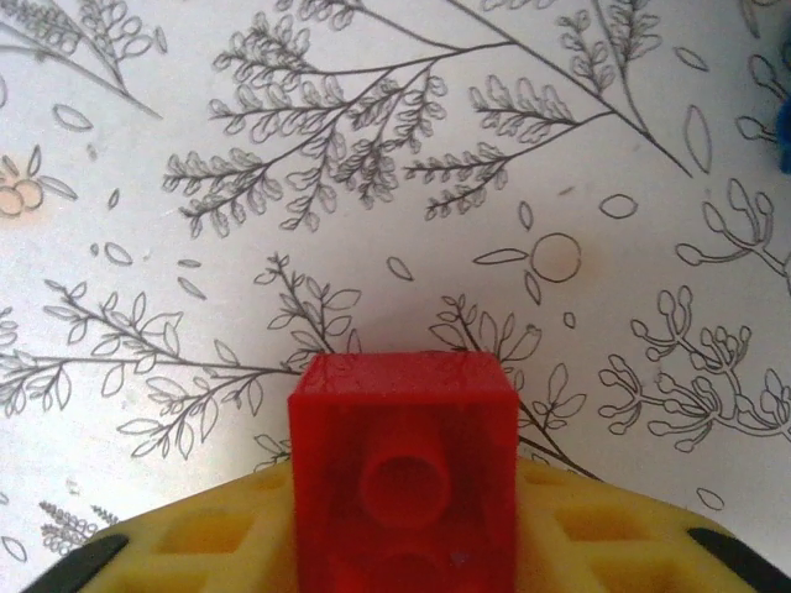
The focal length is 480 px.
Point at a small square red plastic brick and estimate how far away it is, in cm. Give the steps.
Pixel: (404, 437)
Edges: (294, 472), (514, 472)
Size in pixels = 514 − 294 = 220 px
Actual size ≈ 3.2 cm
Depth = focal length × actual size / size in pixels = 480 × 3.2 / 220 = 7.0 cm
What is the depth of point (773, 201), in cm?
8.4
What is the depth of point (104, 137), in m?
0.081
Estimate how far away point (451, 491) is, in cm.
7.0
